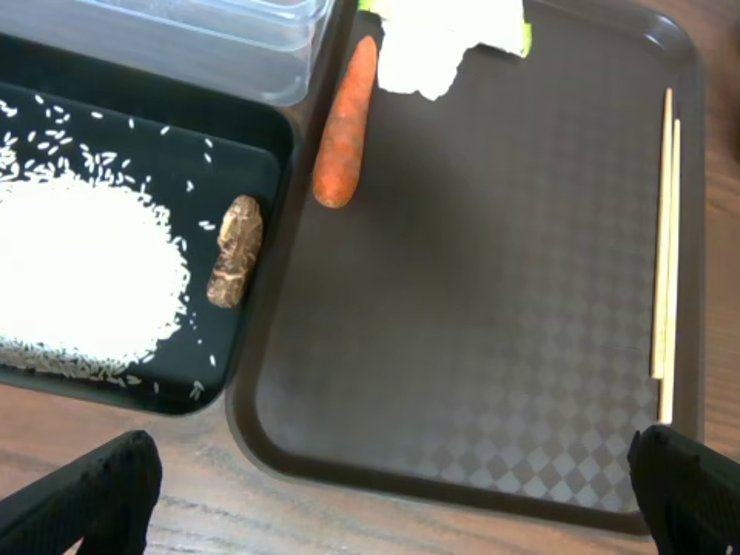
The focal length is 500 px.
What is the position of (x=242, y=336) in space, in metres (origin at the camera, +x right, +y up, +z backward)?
(-0.075, -0.035, -0.303)

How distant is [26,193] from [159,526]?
212mm

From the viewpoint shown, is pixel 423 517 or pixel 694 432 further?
pixel 694 432

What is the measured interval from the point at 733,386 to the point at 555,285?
5.80 inches

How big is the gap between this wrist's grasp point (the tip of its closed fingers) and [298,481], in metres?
0.214

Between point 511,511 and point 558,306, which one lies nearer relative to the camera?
point 511,511

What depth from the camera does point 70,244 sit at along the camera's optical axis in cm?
30.7

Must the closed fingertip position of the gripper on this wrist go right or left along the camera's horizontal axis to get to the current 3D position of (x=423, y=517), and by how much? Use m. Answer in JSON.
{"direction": "right", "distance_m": 0.027}

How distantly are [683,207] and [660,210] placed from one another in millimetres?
21

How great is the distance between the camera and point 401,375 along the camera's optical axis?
312mm

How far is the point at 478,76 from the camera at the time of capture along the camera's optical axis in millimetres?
379

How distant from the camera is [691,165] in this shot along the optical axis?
385 millimetres

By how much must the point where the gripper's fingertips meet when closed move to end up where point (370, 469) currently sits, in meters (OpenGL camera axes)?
(-0.004, -0.080, -0.200)

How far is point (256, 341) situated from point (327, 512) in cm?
10.7

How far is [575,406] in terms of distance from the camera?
0.321 metres

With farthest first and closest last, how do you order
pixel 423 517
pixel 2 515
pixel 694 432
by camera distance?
pixel 694 432
pixel 423 517
pixel 2 515

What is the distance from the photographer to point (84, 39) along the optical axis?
324mm

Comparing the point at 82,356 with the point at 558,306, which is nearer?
the point at 82,356

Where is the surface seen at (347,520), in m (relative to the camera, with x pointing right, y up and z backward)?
(-0.013, -0.139, -0.286)

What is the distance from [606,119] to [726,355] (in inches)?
7.83

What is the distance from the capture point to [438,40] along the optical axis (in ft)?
1.245

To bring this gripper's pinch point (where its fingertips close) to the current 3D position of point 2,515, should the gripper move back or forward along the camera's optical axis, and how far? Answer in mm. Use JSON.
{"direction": "back", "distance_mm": 30}

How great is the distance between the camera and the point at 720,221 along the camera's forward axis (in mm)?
375

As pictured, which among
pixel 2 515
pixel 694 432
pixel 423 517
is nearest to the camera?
pixel 2 515

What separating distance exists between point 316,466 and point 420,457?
62 mm

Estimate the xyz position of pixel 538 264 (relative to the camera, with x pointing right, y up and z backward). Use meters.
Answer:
(0.118, 0.009, -0.344)

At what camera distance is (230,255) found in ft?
0.961
